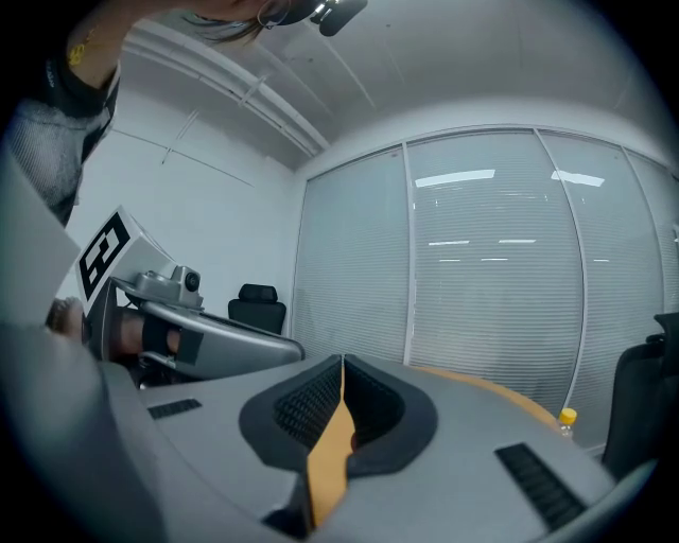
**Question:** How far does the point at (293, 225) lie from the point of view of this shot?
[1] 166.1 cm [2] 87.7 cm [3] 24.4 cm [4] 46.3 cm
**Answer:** 1

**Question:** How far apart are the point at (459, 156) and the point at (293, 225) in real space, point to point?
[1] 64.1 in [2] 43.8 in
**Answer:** 1

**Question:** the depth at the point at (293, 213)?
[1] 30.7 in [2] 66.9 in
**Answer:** 2

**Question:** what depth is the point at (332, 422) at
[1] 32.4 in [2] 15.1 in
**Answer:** 2

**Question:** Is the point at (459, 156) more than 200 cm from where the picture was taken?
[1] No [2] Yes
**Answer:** 1

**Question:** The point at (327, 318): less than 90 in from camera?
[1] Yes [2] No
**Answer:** 1

